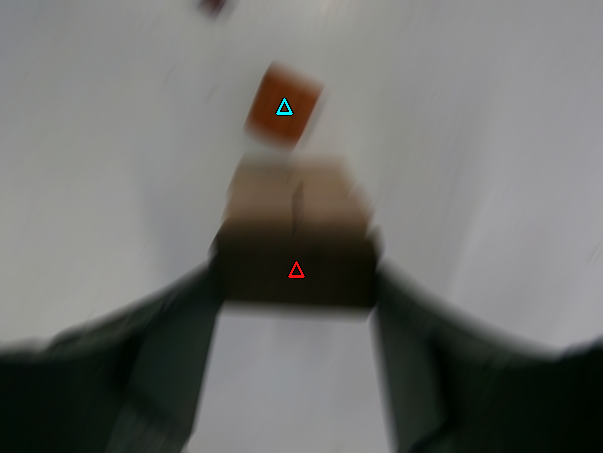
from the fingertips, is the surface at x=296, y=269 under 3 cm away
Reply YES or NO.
YES.
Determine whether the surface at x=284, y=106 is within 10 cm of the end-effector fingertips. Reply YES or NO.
YES.
